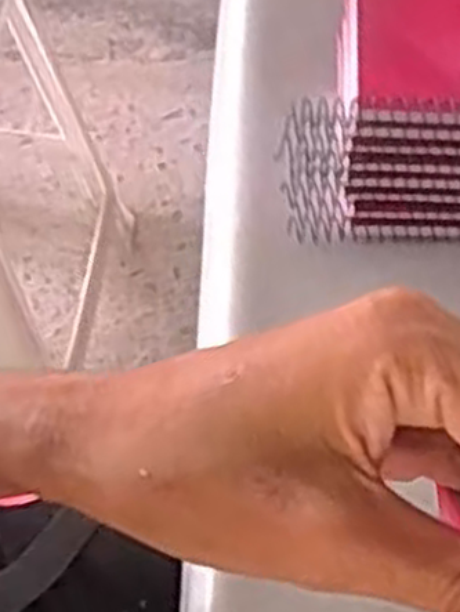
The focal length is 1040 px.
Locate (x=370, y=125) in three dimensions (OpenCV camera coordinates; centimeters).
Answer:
(5.8, -7.4, 42.7)

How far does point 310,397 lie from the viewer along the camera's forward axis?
0.223m

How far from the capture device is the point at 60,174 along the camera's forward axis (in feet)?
4.540

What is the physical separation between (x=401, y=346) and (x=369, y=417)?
0.018 metres

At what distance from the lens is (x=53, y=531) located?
0.570m

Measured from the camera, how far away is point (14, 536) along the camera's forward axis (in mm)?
560

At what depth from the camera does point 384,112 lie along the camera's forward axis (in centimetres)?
42.0

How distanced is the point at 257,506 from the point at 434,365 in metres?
0.049

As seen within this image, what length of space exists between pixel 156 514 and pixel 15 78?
137.3 centimetres

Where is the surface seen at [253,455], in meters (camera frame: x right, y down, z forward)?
(0.005, 0.032, 0.227)

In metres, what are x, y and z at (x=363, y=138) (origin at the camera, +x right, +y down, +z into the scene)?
(0.056, -0.070, 0.436)

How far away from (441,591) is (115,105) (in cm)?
131.2

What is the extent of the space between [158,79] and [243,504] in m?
1.359

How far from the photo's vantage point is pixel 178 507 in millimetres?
230

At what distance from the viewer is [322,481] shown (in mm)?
223

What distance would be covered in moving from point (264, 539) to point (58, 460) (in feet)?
0.177

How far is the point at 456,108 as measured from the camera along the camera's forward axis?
1.371ft

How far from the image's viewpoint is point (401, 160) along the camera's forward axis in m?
0.446
